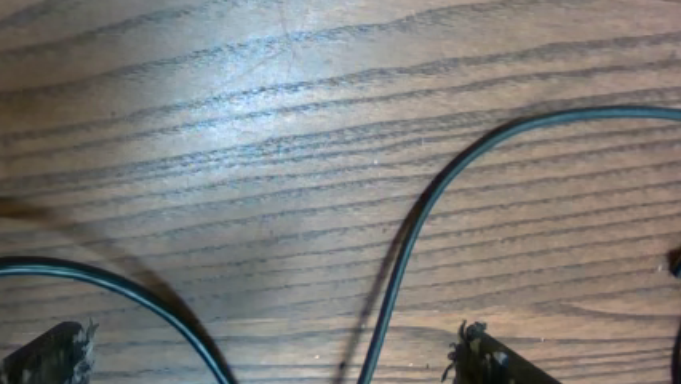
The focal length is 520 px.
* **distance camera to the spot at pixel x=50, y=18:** 137 millimeters
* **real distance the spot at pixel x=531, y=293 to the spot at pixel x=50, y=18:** 195 millimeters
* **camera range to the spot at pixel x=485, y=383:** 90 millimeters
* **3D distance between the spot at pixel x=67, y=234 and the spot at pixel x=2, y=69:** 51 millimeters
